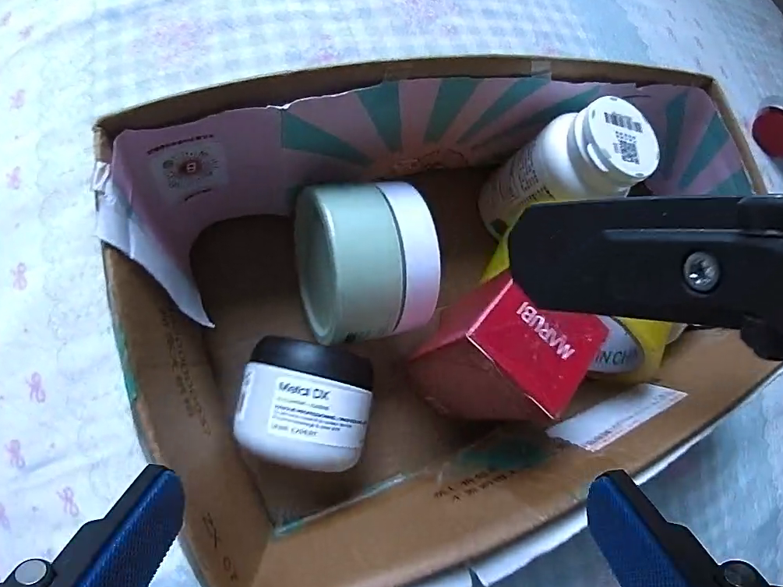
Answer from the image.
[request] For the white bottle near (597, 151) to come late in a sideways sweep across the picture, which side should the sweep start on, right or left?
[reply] left
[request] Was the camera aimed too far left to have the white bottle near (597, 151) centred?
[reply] yes
